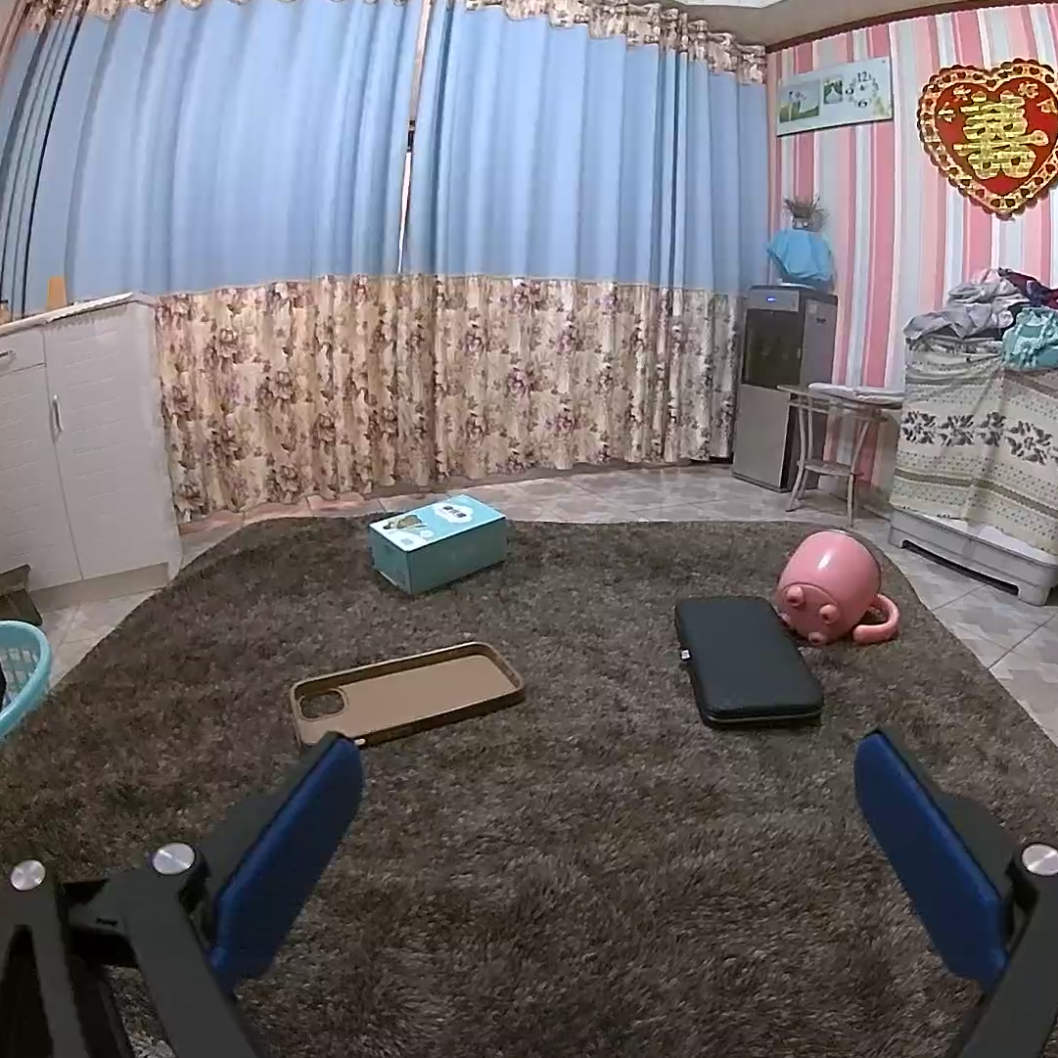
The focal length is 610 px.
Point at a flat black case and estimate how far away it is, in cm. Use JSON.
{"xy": [746, 663], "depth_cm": 39.9}
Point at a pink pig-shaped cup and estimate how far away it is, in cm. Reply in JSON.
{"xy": [833, 588], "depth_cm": 43.7}
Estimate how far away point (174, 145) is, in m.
1.456
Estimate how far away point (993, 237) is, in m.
1.904
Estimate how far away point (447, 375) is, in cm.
243.7
